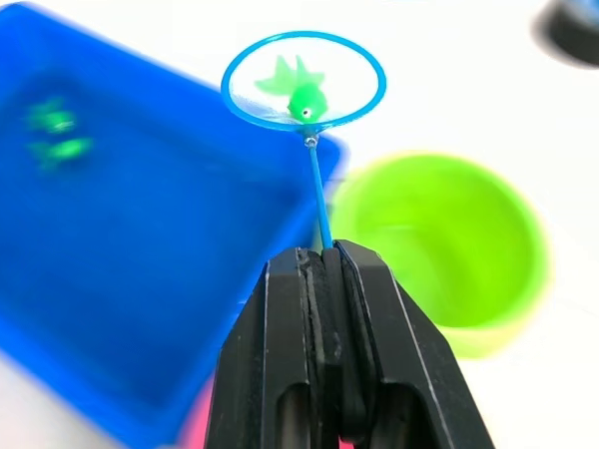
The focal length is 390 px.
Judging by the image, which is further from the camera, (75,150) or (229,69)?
(75,150)

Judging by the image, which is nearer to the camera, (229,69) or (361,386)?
(361,386)

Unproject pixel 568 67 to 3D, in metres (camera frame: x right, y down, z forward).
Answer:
(0.270, -0.158, 0.387)

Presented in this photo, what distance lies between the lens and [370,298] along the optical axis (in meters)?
0.07

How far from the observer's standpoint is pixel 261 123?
183 millimetres

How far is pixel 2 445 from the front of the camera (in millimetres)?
208

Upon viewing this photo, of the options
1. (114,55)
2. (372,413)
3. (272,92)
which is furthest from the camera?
(114,55)

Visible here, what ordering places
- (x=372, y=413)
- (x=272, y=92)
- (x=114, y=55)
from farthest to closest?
(x=114, y=55) > (x=272, y=92) > (x=372, y=413)

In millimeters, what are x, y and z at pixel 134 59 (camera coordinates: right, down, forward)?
(-120, -120, 283)

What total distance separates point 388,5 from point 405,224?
305mm

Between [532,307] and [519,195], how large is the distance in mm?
61

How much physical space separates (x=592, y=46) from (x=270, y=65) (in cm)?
36.8

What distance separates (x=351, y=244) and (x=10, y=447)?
0.774 ft

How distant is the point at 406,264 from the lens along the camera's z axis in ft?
0.82

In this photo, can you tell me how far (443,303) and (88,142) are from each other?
285mm

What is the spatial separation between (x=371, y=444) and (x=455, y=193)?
198 mm

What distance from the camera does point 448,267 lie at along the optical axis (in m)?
0.25

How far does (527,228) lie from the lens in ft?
0.67

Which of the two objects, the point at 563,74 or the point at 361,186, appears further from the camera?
the point at 563,74

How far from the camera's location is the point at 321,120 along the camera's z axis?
17.9 cm

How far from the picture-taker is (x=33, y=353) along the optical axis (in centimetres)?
18.7

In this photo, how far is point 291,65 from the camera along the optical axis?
197 mm

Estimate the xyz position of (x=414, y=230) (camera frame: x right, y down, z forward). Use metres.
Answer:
(0.076, 0.004, 0.257)
